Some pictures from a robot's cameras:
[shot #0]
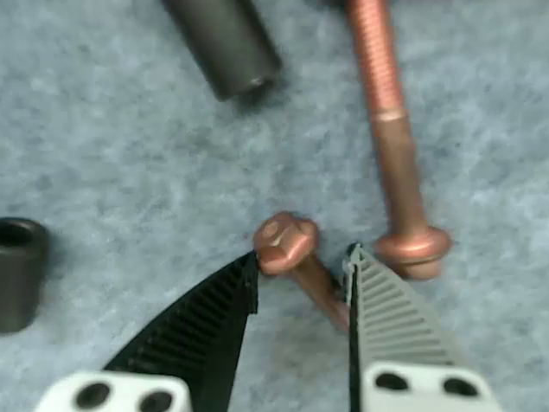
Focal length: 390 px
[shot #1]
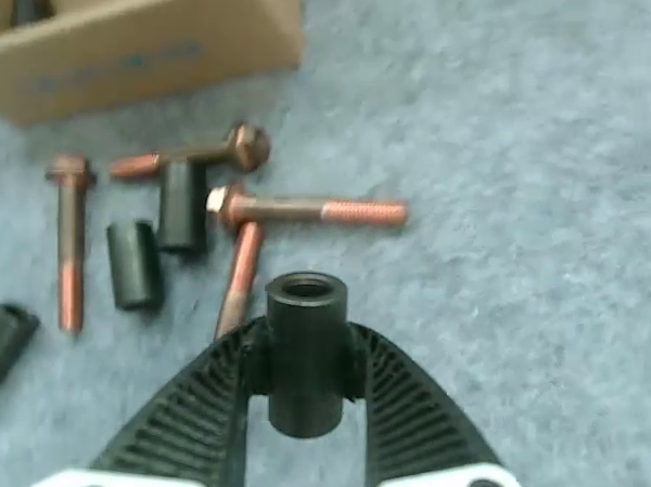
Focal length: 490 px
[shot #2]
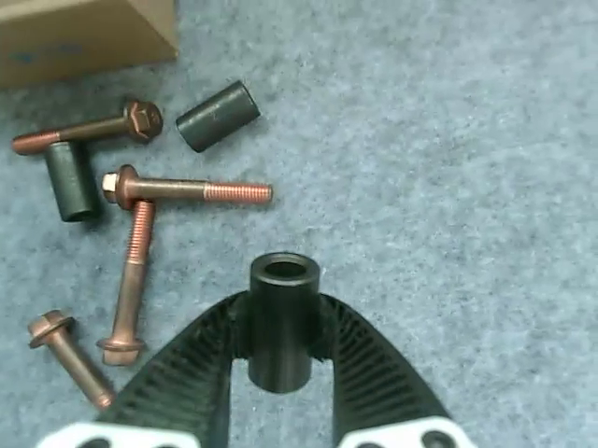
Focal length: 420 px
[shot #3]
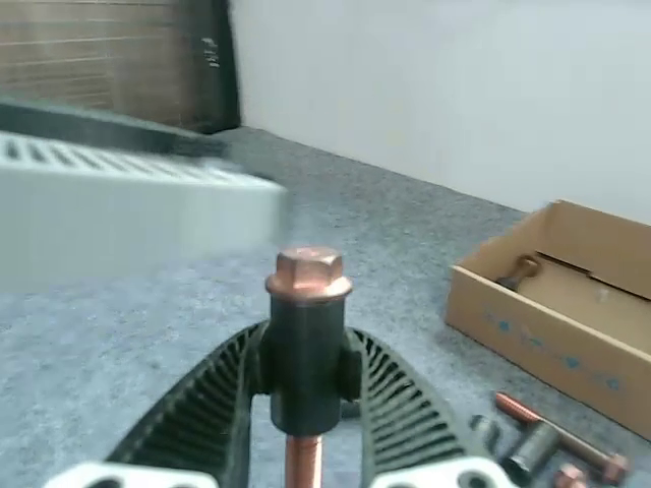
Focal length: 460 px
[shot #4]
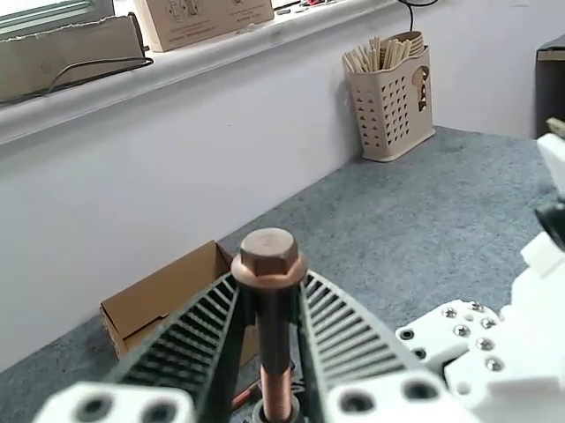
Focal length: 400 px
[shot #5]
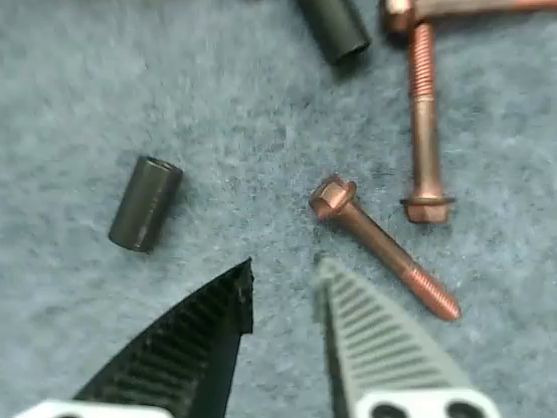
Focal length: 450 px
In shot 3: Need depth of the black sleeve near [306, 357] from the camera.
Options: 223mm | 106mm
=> 106mm
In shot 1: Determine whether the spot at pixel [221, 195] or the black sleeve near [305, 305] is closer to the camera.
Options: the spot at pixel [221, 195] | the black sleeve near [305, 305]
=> the black sleeve near [305, 305]
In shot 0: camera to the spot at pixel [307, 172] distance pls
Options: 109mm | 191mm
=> 109mm
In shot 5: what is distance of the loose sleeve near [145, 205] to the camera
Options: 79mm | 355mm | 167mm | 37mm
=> 167mm
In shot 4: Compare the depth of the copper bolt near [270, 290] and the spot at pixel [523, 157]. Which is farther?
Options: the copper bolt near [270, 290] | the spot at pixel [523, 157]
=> the spot at pixel [523, 157]
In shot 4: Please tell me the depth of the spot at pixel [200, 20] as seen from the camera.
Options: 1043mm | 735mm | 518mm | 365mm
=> 518mm
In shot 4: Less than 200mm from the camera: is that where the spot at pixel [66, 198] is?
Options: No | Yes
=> No
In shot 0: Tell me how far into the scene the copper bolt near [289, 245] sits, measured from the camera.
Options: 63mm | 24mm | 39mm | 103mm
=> 103mm
